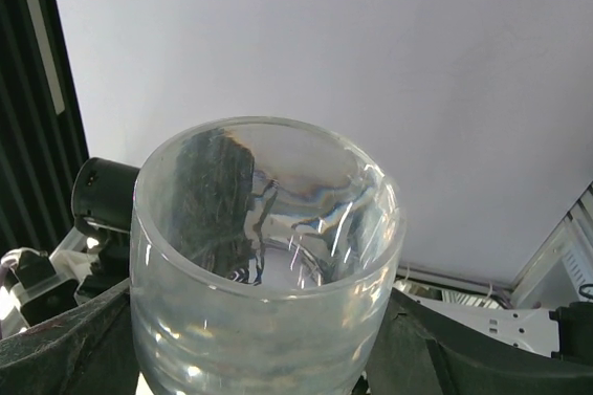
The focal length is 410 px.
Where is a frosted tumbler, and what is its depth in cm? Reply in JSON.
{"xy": [267, 232], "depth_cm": 14.4}
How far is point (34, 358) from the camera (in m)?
0.068
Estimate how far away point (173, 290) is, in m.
0.086
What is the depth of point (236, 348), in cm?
8.8
